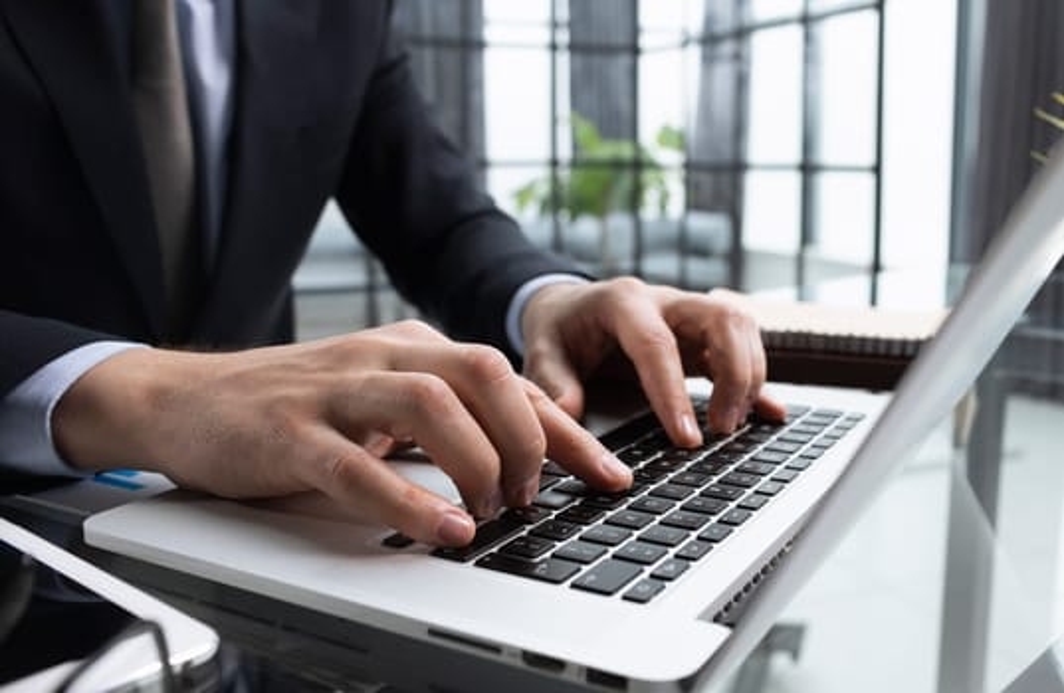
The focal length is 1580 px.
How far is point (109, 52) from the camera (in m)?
0.980
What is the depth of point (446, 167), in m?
1.309
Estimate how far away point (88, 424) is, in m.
0.777
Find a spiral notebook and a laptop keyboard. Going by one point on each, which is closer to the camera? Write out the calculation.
Spiral notebook: at (841, 341), depth ~ 103.8 cm
Laptop keyboard: at (650, 505), depth ~ 74.1 cm
Compare the depths: 74.1 < 103.8
Answer: laptop keyboard
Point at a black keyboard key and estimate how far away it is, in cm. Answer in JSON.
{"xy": [532, 567], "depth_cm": 66.7}
